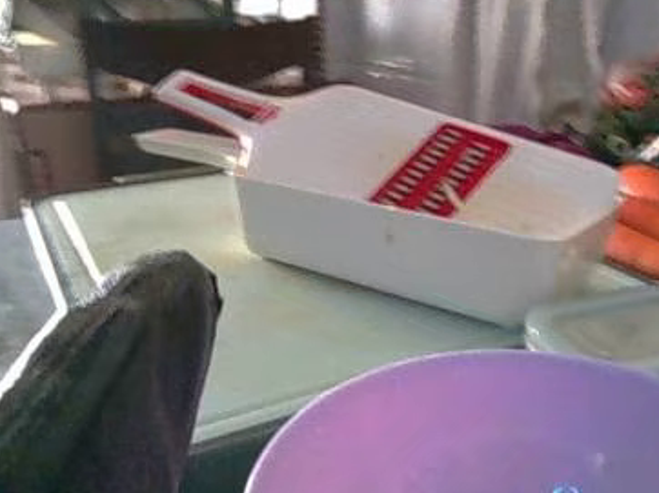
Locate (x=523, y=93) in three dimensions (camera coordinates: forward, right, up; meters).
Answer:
(0.879, 0.234, 0.184)

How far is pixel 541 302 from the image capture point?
0.314 metres

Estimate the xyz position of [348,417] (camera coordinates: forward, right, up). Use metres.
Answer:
(0.198, 0.005, -0.046)

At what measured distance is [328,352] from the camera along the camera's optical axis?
30.4 cm

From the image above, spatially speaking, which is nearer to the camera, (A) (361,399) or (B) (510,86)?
(A) (361,399)

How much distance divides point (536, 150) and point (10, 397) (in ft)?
1.174

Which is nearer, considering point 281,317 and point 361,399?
point 361,399

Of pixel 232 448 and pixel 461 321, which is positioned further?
pixel 461 321

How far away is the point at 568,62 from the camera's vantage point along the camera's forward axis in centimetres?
83.1

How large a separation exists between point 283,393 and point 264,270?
12.6 centimetres

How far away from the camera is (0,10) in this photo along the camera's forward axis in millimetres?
1206

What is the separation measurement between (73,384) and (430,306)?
0.288 metres

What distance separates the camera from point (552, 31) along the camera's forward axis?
32.72 inches

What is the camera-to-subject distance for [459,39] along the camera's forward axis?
934 mm

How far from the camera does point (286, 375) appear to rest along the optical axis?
0.284 meters

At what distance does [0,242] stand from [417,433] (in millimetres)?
398

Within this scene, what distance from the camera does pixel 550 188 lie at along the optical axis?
376 mm

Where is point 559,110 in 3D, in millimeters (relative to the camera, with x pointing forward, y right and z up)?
(854, 271, 160)

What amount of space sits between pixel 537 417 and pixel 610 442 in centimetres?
2.1

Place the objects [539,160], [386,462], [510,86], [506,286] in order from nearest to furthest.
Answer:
[386,462]
[506,286]
[539,160]
[510,86]

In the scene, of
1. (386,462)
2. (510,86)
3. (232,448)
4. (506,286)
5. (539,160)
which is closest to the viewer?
(386,462)

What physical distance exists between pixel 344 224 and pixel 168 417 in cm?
27.5

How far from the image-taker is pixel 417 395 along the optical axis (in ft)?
0.684
